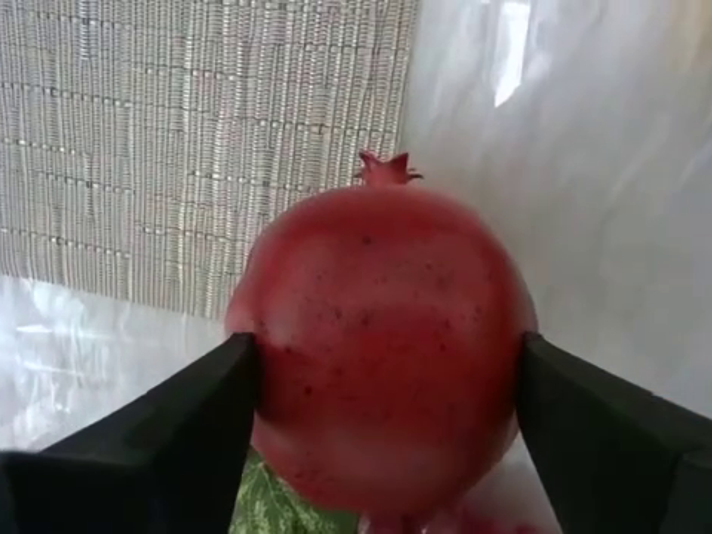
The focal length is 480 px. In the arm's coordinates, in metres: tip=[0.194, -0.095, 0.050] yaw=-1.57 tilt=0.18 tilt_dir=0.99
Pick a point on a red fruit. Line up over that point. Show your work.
Red fruit: at (381, 304)
Spot straight below the gripper: (385, 355)
Offset right in the image ≈ 0.000 m
Offset up in the image ≈ 0.017 m
Image right, in the arm's axes = (cos(yaw), sin(yaw)) = (cos(-1.57), sin(-1.57)) = (0.001, -1.000)
Image up, in the arm's axes = (-sin(yaw), cos(yaw)) = (1.000, 0.001)
Move = offset right · image right + offset up · image up = 0.000 · (0.001, -1.000) + 0.017 · (1.000, 0.001) = (0.017, 0.000) m
New position = tip + move = (0.194, -0.095) + (0.017, 0.000) = (0.211, -0.095) m
Length of the move = √(0.017² + 0.000²) = 0.017 m
Already lined up (within 0.02 m)? 0.017 < 0.02, so yes
